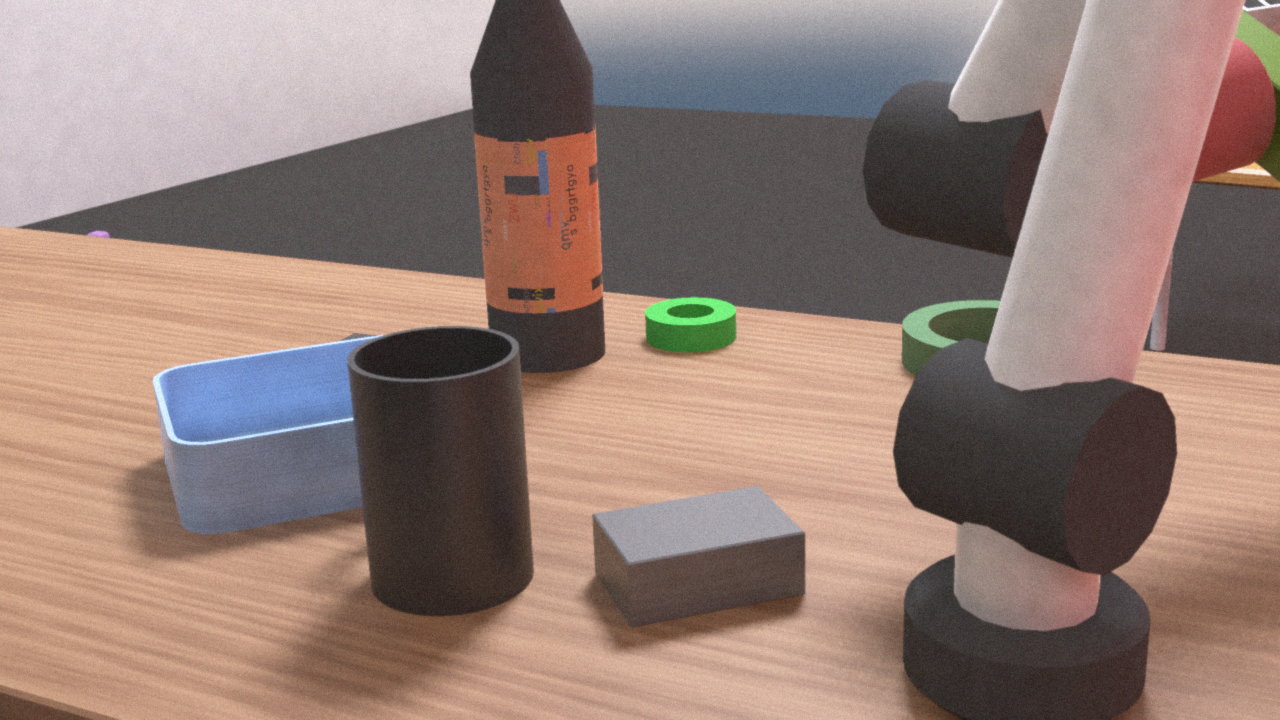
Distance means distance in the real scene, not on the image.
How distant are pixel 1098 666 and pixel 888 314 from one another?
277.2 centimetres

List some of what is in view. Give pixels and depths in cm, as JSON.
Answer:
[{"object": "mug", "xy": [442, 468], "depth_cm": 64.1}]

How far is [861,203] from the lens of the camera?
4.264 m

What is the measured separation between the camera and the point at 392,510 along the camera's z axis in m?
0.653

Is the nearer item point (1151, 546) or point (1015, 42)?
point (1015, 42)

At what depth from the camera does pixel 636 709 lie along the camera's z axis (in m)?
0.588

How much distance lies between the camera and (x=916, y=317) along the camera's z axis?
96.3 cm

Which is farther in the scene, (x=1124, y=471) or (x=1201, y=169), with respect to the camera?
(x=1201, y=169)

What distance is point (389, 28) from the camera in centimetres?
554.5

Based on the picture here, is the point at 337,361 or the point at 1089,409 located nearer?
the point at 1089,409

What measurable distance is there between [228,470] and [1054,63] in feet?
1.414

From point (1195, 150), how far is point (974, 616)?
0.191m

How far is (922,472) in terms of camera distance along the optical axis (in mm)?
569

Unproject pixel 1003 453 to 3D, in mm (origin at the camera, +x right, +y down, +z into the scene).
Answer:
(130, 33, 539)

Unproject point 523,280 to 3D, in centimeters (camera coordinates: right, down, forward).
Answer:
(-7.3, -5.0, 94.2)

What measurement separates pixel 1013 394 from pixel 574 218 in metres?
0.439

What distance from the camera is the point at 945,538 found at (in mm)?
718

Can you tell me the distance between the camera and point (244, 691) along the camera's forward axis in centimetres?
61.1
